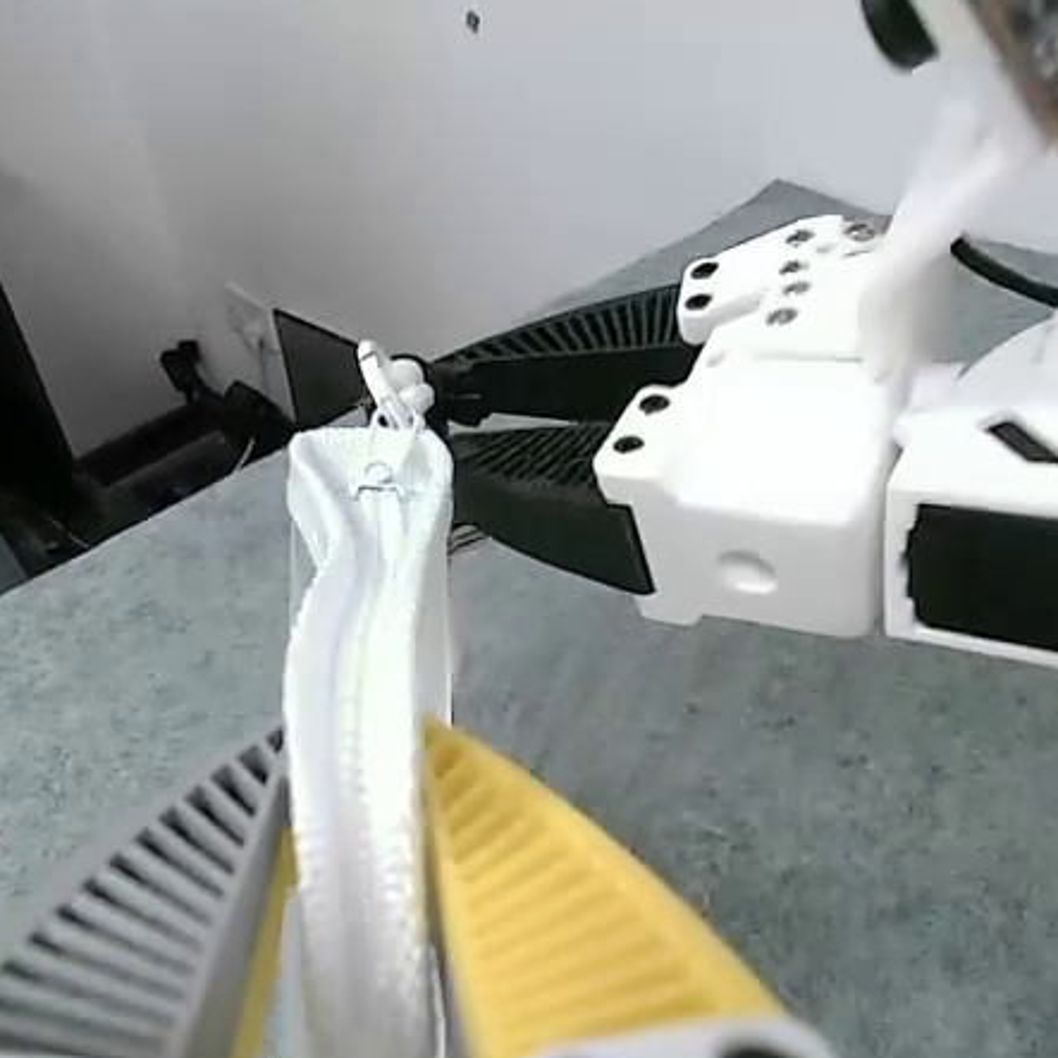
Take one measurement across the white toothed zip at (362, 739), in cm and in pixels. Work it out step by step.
Real size ≈ 1.5 cm
Endpoints: (287, 739), (421, 739)
Size in the image = 421 - 287 = 134 px
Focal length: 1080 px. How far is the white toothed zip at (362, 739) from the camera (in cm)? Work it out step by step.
Distance from the camera = focal length · real size / size in the image = 1080 · 1.5 / 134 = 12.1 cm
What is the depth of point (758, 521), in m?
0.191
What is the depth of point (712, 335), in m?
0.221
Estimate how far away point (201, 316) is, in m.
1.794
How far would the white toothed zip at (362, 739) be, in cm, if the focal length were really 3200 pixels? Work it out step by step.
Distance from the camera = focal length · real size / size in the image = 3200 · 1.5 / 134 = 35.8 cm
